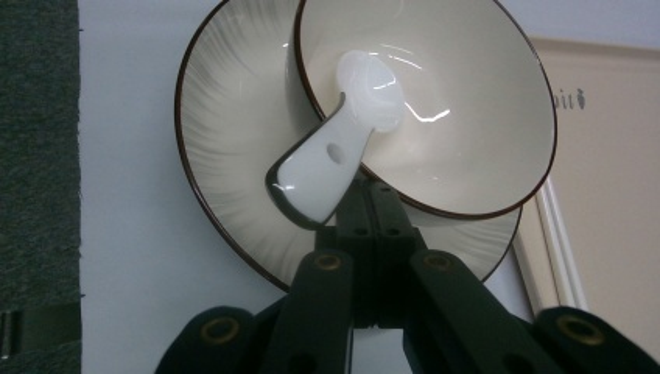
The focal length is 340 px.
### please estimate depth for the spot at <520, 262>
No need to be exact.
~8 inches

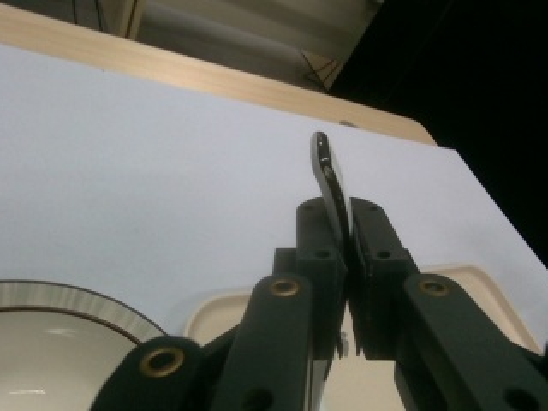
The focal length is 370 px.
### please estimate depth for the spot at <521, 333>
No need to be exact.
~15 inches

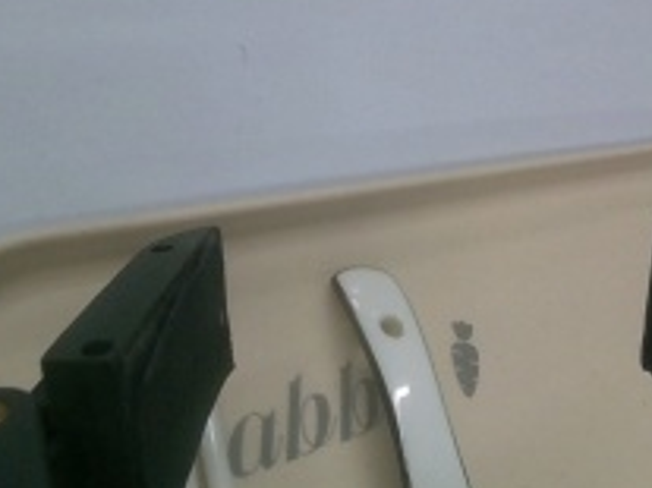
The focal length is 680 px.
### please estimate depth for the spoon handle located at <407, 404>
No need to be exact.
~6 inches

